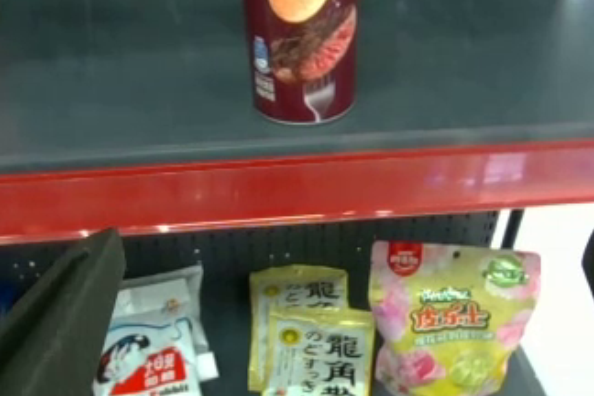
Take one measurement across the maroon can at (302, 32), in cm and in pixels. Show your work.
True size ≈ 6.2 cm
Edges: (248, 32), (356, 32)
Size in pixels = 356 − 248 = 108 px
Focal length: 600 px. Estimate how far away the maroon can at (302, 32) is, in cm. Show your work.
Distance from the camera = focal length × true size ÷ size in pixels = 600 × 6.2 ÷ 108 = 34.4 cm
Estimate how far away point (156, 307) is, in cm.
74.8
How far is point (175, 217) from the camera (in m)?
0.362
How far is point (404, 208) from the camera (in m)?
0.371
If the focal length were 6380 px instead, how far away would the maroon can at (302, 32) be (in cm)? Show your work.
Distance from the camera = focal length × true size ÷ size in pixels = 6380 × 6.2 ÷ 108 = 366.3 cm
